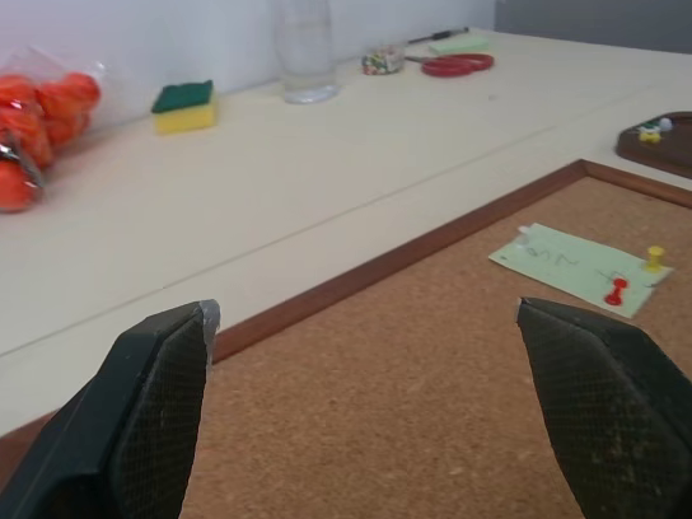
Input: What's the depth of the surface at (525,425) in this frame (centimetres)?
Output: 19
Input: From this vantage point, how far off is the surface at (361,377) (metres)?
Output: 0.22
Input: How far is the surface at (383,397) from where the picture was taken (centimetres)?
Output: 21
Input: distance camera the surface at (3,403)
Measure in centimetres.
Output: 24
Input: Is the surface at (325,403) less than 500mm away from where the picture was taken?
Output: Yes.
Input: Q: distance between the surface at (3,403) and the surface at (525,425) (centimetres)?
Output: 25
